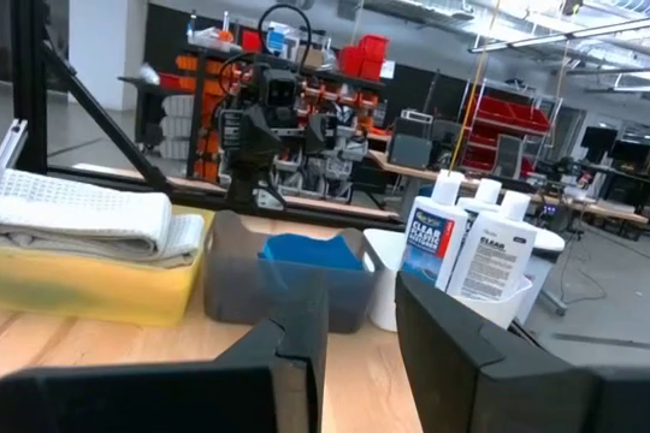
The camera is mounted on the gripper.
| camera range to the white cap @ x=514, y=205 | 44.6 centimetres |
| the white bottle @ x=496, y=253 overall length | 13.2 centimetres |
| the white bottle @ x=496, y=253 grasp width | 7.5 centimetres |
